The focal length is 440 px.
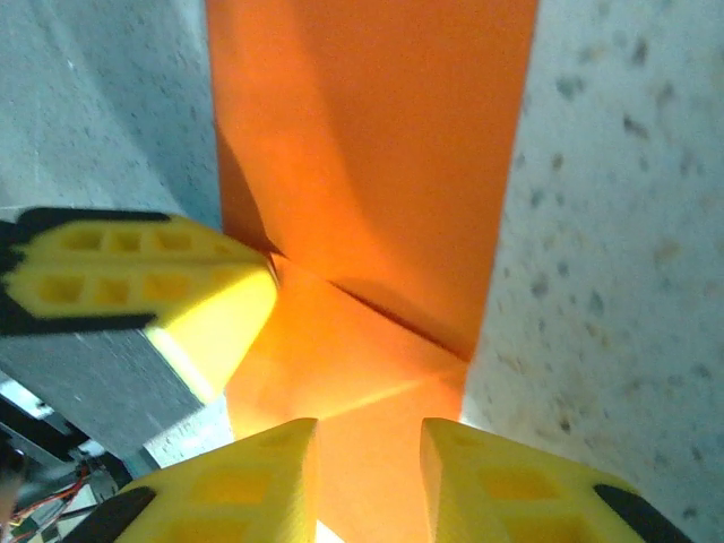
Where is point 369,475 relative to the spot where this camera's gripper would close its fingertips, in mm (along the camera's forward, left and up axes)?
(36, 0, -24)

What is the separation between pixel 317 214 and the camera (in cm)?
12.0

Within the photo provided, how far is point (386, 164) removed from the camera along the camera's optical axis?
0.328ft

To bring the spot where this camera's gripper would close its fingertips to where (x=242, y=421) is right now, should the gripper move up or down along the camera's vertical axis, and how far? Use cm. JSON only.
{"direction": "down", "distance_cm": 2.4}

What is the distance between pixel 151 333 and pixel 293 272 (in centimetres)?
4.4

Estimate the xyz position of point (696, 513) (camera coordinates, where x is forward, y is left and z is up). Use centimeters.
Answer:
(7.3, -5.5, -3.9)

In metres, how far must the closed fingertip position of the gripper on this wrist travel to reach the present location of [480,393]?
0.026

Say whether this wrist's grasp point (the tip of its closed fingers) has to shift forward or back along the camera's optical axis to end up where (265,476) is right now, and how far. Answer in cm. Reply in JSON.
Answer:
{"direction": "back", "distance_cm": 2.4}

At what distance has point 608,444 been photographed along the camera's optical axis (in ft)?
0.263

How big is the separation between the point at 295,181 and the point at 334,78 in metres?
0.030

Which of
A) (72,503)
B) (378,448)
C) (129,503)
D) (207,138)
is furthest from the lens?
(72,503)

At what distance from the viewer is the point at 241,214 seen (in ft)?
0.476

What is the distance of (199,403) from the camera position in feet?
0.403

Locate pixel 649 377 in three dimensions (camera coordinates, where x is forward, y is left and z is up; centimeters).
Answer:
(7.3, -4.7, -1.7)

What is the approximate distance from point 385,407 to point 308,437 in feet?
0.137

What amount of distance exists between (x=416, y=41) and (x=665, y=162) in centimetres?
5.1

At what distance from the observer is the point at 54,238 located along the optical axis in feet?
0.394

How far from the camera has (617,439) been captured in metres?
0.079

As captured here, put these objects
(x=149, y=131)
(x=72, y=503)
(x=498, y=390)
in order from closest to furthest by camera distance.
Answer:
(x=498, y=390) < (x=149, y=131) < (x=72, y=503)

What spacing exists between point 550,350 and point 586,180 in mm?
32

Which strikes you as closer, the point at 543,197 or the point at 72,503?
the point at 543,197

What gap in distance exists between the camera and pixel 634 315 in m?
0.072

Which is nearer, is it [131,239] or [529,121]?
[529,121]

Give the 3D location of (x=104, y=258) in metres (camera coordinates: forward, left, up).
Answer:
(0.117, 0.069, 0.005)

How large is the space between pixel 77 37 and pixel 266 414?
196 millimetres

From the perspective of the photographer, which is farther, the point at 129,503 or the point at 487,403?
the point at 487,403

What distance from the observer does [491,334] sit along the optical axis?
9.2 centimetres
